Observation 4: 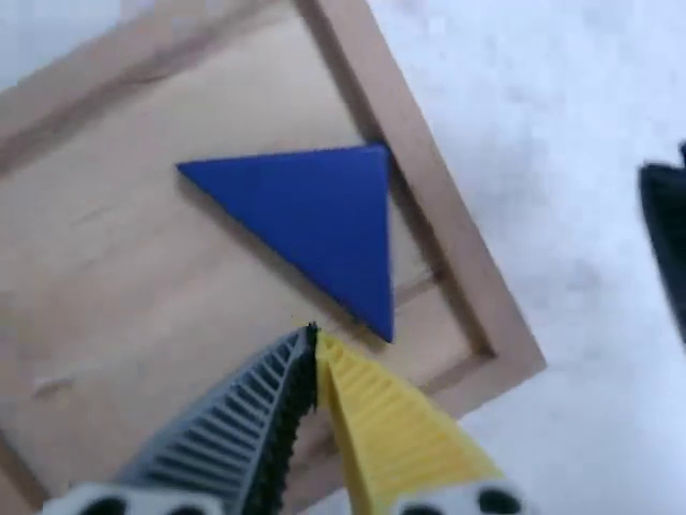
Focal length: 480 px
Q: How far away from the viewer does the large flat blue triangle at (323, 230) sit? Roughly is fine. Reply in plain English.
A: Approximately 0.12 m.
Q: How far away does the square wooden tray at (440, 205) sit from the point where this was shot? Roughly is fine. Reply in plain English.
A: Approximately 0.12 m.
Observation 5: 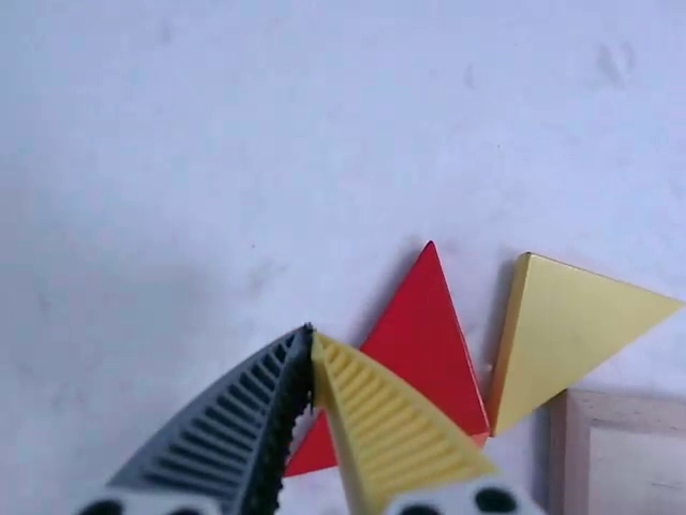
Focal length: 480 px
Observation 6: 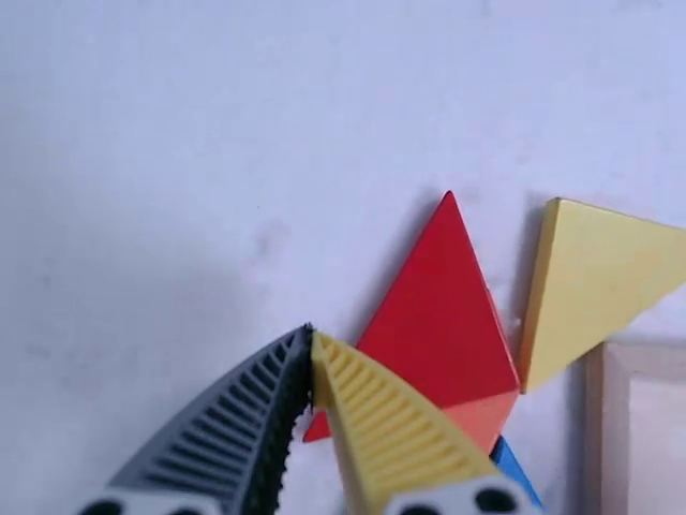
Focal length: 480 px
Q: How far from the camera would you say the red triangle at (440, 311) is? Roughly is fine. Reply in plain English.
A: I'd say 0.15 m.
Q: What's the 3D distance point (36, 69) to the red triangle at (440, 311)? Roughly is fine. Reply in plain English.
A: 0.15 m
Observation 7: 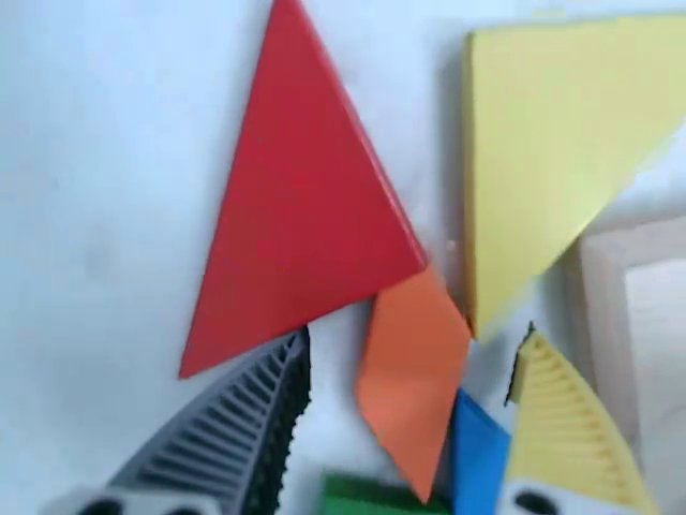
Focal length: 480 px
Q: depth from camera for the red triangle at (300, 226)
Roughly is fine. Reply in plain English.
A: It's about 0.11 m away.
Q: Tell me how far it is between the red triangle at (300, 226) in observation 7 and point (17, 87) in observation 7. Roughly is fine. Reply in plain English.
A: Approximately 0.07 m.
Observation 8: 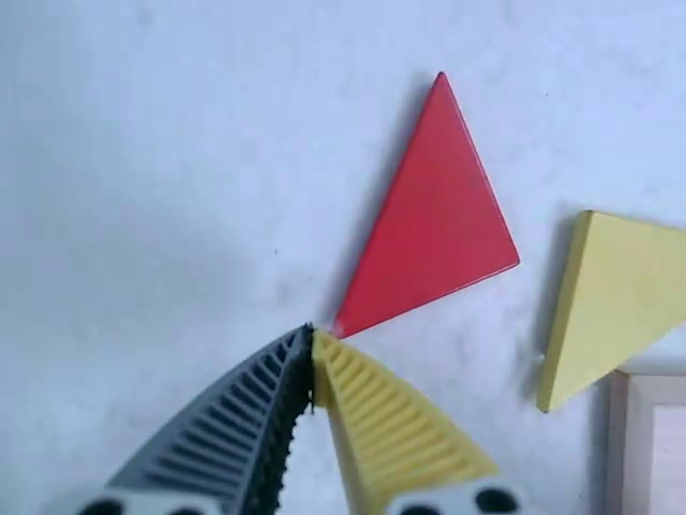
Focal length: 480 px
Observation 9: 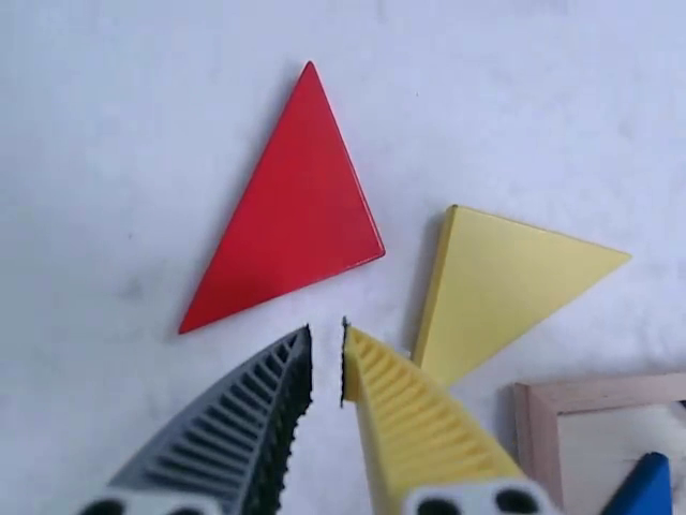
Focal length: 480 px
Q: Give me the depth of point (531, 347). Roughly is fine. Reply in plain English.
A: Close to 0.17 m.
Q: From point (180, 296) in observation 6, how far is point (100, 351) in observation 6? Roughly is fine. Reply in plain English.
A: 0.03 m or so.
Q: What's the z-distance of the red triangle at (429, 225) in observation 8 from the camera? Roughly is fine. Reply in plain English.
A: The depth is 0.15 m.
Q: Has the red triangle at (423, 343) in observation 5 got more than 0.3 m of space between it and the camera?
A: no
